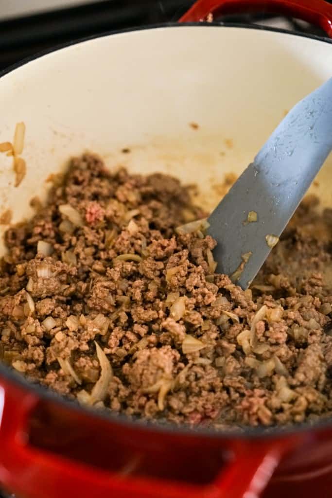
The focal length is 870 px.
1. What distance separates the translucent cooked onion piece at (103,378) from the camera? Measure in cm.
54.0 cm
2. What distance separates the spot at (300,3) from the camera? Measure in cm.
63.0 cm
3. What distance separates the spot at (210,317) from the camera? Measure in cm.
56.9 cm
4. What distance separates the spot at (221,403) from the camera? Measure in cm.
52.5 cm
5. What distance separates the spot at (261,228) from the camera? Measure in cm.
60.8 cm
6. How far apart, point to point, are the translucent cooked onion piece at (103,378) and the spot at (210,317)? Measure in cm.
8.2 cm
